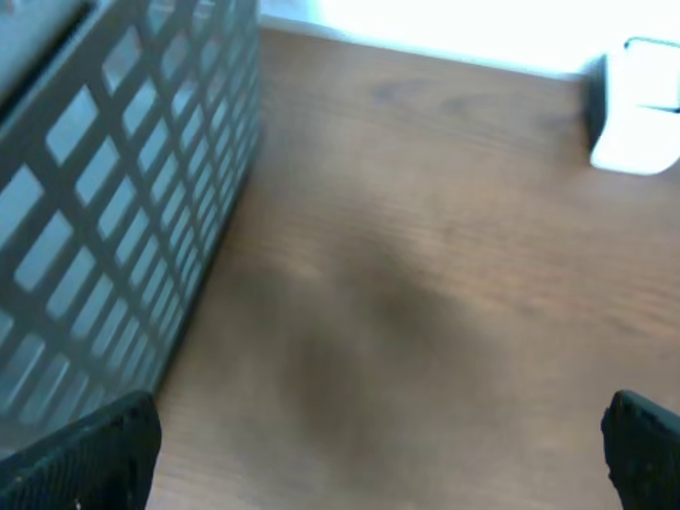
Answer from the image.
From the viewpoint of this photo, the point at <247, 397> is 344 mm away.
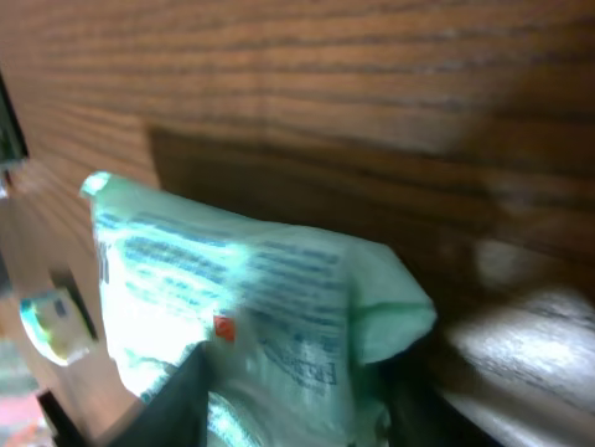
From the viewpoint of this photo, the point at <327, 117> is 88 mm away.
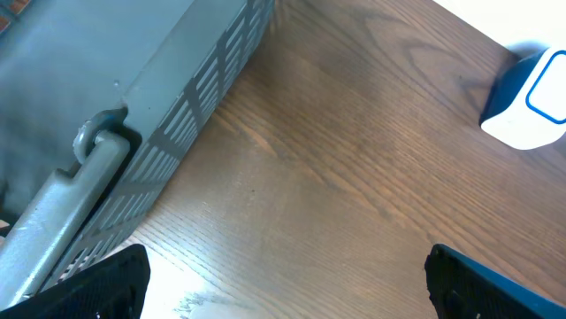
From the viewpoint of this photo, the point at <392, 304> is 388 mm away.
